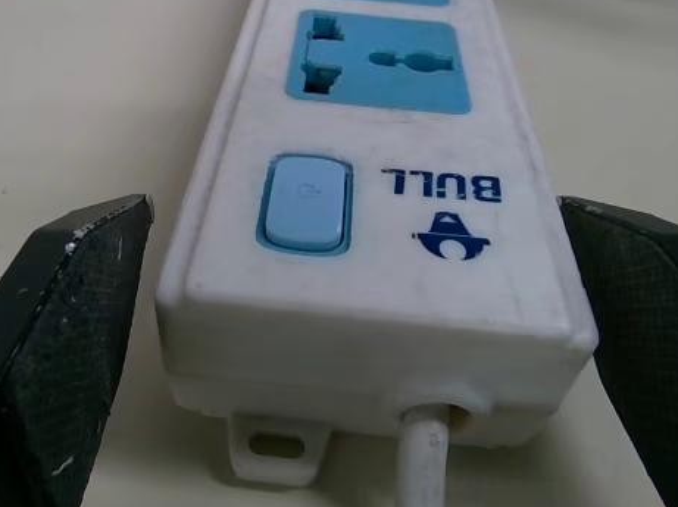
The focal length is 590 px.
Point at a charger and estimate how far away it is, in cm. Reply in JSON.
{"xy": [368, 277], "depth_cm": 7.4}
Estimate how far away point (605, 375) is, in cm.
8.2
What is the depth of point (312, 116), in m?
0.097
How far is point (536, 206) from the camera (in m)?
0.084
